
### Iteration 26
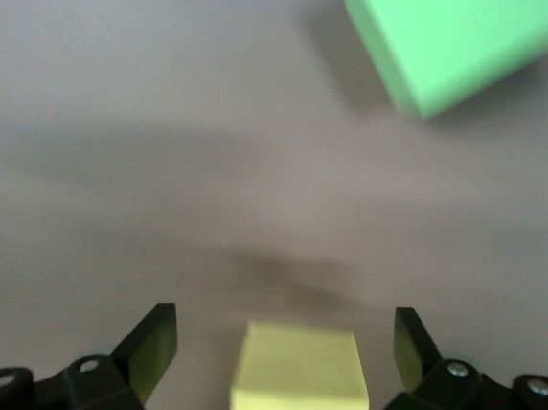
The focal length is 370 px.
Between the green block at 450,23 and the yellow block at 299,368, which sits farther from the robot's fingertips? the green block

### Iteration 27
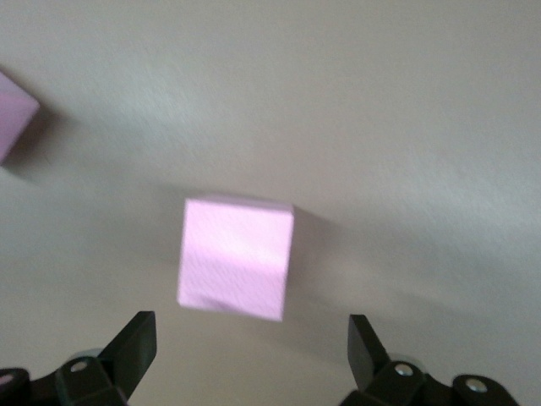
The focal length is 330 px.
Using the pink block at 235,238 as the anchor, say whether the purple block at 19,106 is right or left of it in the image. left
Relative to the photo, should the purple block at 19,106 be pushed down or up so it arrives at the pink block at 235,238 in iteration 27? down
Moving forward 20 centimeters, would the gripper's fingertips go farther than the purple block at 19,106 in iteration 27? yep
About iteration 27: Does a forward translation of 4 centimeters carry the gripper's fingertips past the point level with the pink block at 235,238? yep
